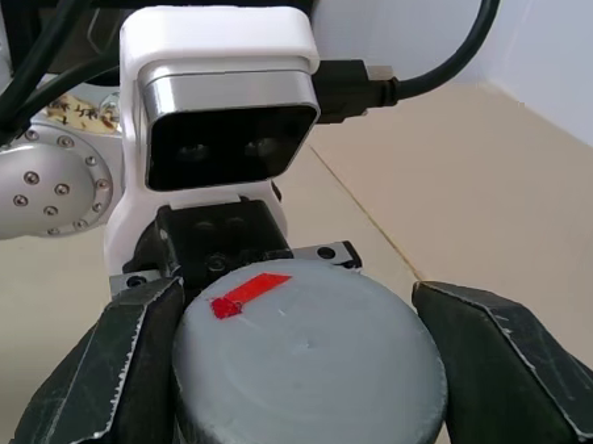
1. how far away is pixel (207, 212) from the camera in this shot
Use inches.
6.3 inches or so.
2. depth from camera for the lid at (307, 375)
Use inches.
It's 3.1 inches away.
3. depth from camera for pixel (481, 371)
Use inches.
Maybe 3.0 inches.
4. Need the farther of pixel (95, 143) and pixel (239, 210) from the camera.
Farther: pixel (95, 143)
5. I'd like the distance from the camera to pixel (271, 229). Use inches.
I'd estimate 6.4 inches.
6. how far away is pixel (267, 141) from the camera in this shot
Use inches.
The depth is 5.5 inches.
